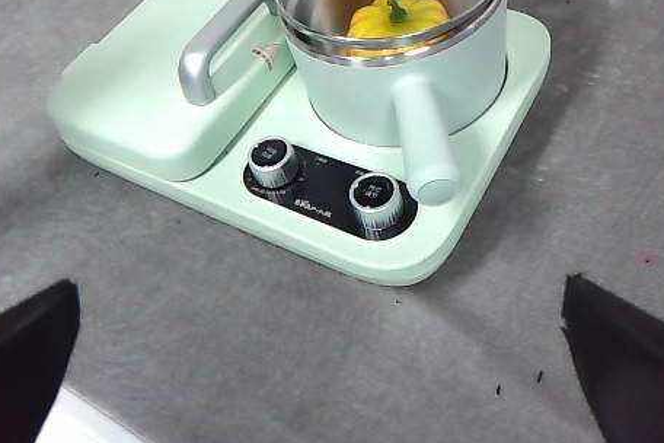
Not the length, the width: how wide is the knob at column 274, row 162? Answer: My estimate is 3.3 cm.
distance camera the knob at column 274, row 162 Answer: 45.8 cm from the camera.
